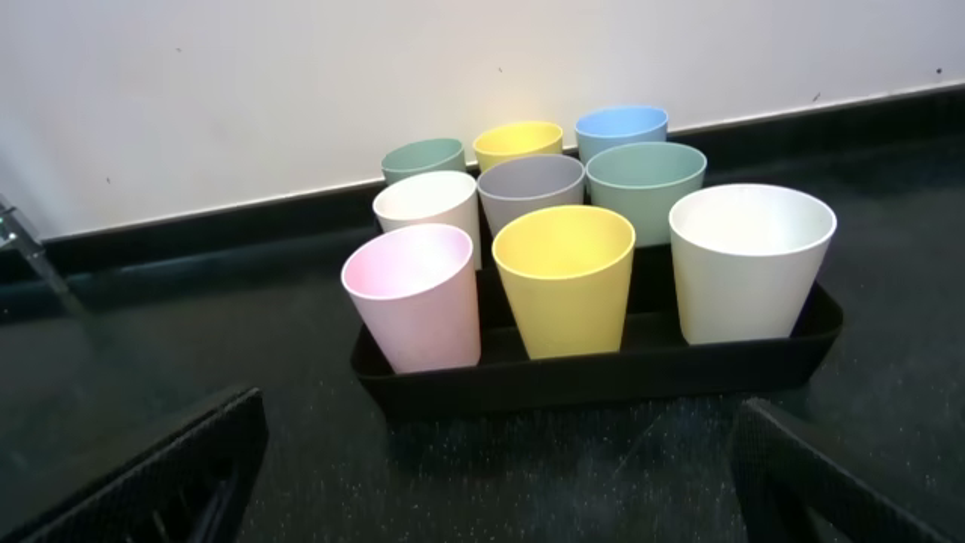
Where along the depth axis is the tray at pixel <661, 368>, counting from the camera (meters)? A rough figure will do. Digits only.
0.27
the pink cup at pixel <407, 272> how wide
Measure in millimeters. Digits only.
67
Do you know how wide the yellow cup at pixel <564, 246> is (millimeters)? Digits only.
66
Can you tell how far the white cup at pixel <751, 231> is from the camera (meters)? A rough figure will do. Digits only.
0.29
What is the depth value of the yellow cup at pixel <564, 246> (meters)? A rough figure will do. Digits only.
0.31
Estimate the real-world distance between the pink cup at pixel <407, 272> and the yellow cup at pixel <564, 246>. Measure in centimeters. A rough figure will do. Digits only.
10
